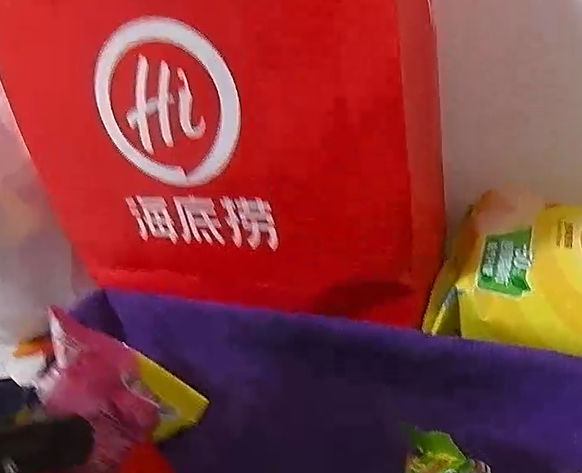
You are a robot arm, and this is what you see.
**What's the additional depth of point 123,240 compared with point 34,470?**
About 0.163 meters.

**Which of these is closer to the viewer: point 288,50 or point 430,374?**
Point 288,50.

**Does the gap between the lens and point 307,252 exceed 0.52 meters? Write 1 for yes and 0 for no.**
0

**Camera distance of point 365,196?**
About 0.213 meters.

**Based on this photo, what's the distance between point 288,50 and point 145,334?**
About 0.202 meters.

